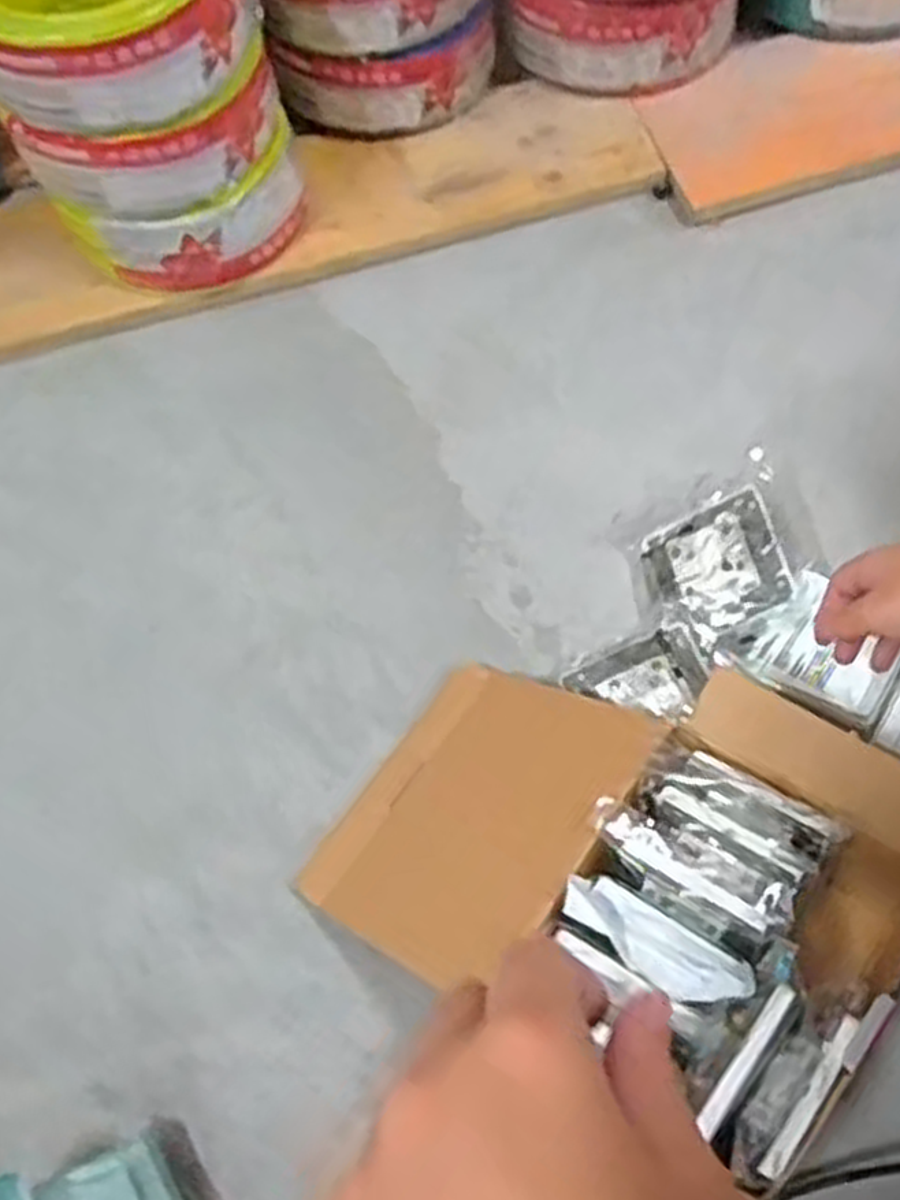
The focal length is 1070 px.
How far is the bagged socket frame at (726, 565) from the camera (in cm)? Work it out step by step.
Edges: (651, 603), (777, 528)
Actual size: about 9.6 cm
Size in pixels = sqrt((777 - 651)^2 + (603 - 528)^2) = 147 px
Depth = focal length * actual size / size in pixels = 1070 * 9.6 / 147 = 69.9 cm
